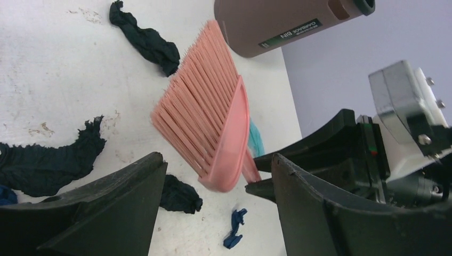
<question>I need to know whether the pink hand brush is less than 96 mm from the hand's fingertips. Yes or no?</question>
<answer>Yes.</answer>
